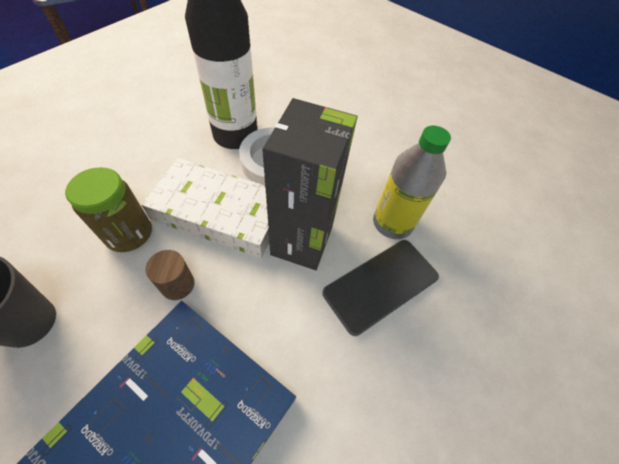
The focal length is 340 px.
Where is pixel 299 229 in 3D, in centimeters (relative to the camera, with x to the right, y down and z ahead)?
(-1.2, -0.3, 37.3)

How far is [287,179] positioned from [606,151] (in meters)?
0.637

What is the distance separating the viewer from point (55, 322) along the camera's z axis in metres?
0.389

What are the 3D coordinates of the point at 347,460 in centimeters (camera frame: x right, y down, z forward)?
(3.8, 22.9, 33.7)

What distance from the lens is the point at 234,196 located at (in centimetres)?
45.5

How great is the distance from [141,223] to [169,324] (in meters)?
0.136

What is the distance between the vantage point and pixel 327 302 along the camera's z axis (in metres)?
0.419

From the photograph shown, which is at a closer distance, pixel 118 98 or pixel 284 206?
pixel 284 206

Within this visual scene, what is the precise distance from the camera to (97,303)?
1.323 ft

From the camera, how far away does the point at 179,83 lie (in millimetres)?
629

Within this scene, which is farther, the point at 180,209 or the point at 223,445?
the point at 180,209

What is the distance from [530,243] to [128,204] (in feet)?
1.779

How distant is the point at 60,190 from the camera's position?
0.485 m

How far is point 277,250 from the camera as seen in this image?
1.423ft

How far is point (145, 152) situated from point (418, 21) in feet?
2.304

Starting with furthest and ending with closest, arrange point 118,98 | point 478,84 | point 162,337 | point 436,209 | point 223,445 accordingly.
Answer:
point 478,84, point 118,98, point 436,209, point 162,337, point 223,445

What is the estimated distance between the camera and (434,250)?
47.2 cm

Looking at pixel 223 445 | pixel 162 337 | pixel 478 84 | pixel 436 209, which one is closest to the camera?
pixel 223 445

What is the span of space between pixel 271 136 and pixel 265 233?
0.161 metres

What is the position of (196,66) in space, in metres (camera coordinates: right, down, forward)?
(-0.149, -0.220, 0.446)

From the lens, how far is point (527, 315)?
0.430 m

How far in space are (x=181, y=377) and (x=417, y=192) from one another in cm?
32.4

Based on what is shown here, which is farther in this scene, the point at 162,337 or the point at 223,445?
the point at 162,337
